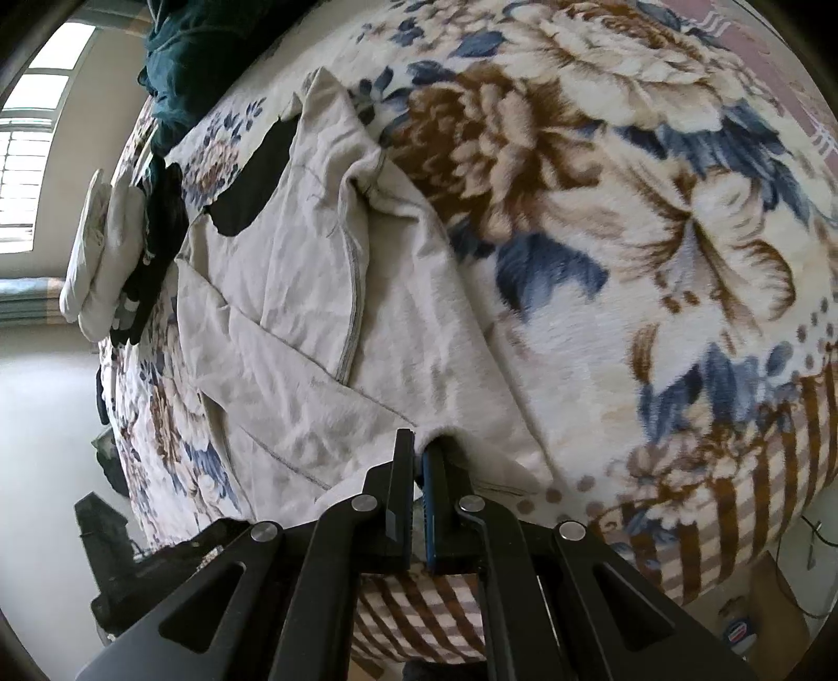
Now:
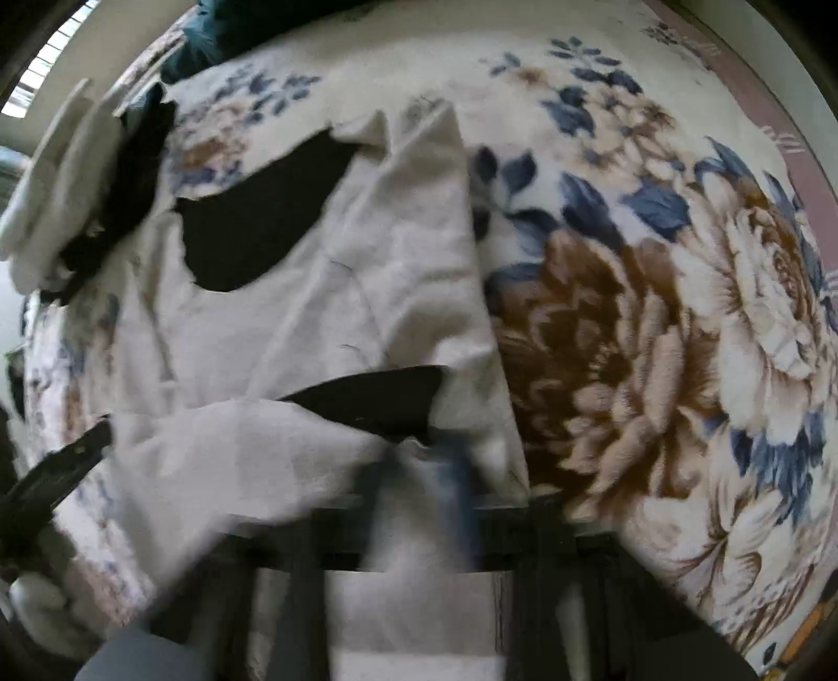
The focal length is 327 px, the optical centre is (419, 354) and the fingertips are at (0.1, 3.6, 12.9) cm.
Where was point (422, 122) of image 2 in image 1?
[311, 84]
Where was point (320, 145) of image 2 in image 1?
[278, 128]
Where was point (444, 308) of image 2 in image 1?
[345, 149]
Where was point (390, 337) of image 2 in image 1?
[325, 177]
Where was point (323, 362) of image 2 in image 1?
[302, 214]
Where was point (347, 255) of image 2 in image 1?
[299, 160]
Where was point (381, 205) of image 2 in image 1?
[308, 132]
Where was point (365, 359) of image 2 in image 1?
[318, 196]
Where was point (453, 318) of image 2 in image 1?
[350, 151]
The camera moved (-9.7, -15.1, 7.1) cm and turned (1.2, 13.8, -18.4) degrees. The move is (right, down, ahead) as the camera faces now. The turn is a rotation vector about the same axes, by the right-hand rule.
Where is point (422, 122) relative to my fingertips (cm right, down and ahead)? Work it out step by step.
Same point in image 1: (311, 84)
Lens distortion: too large to triangulate
Depth by eye ≈ 13.7 cm
Right of the camera ≈ 0.1 cm
Down from the camera ≈ -11.9 cm
From the fingertips = (right, down, depth) - fingertips = (0.1, -11.9, 13.7) - (0.1, 3.6, 12.9) = (0.0, -15.5, 0.8) cm
Would closing now pinch that exact spot? no
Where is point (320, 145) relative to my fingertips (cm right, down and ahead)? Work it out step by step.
Same point in image 1: (278, 128)
Lens distortion: too large to triangulate
Depth by eye ≈ 18.3 cm
Right of the camera ≈ -6.8 cm
Down from the camera ≈ -14.3 cm
From the fingertips = (right, down, depth) - fingertips = (-6.8, -14.3, 18.3) - (0.1, 3.6, 12.9) = (-6.9, -17.9, 5.4) cm
Would closing now pinch that exact spot? no
